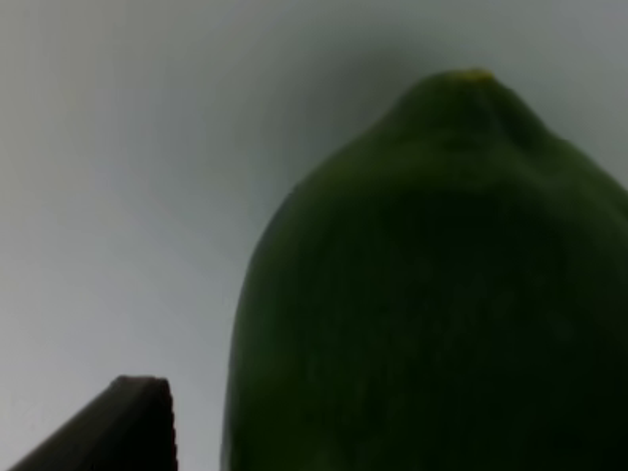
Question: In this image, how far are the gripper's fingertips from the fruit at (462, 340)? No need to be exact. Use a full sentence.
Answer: The separation between the fingertips and the fruit at (462, 340) measures 3 cm.

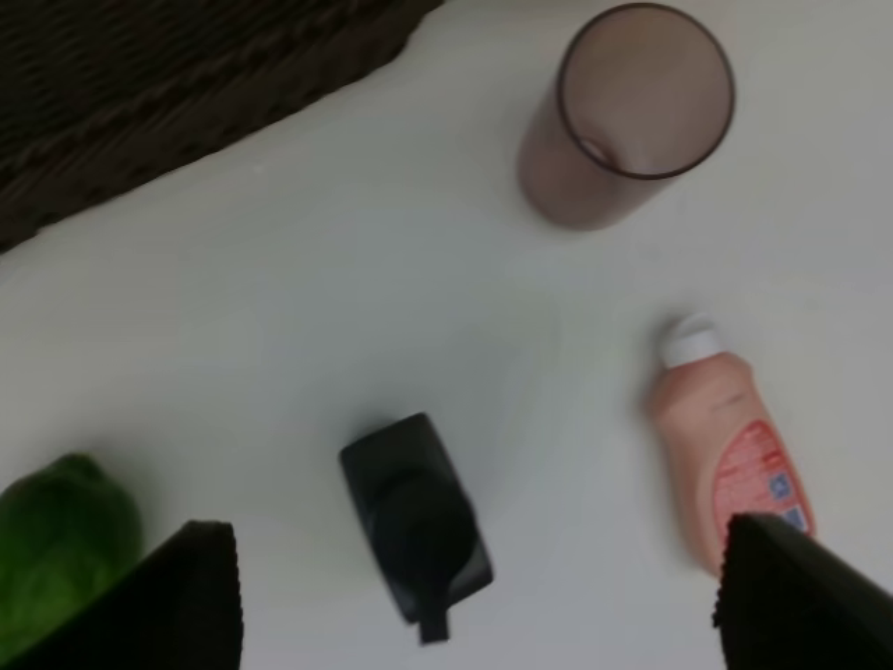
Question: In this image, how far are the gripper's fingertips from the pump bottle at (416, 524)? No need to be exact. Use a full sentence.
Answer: The separation between the fingertips and the pump bottle at (416, 524) measures 11 cm.

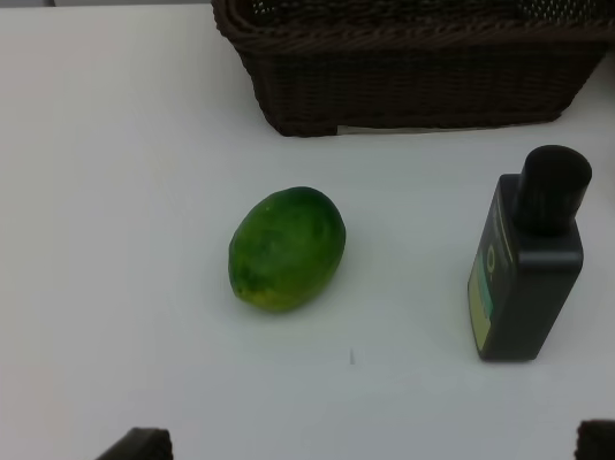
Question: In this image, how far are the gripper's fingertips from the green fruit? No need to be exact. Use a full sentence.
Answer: The separation between the fingertips and the green fruit measures 27 cm.

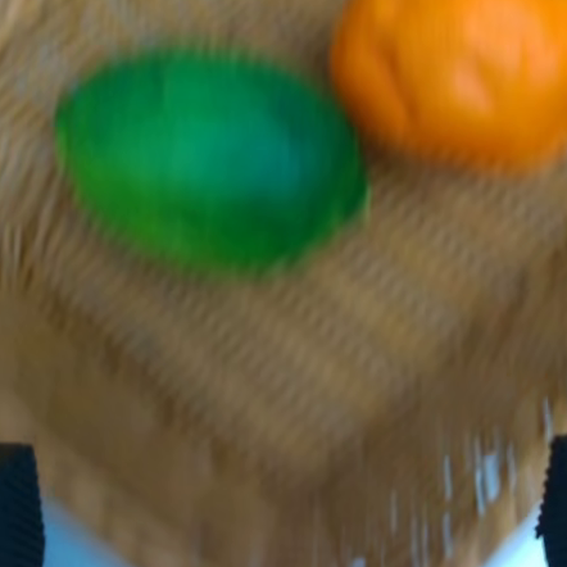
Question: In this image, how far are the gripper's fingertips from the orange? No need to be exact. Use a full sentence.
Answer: The separation between the fingertips and the orange measures 10 cm.

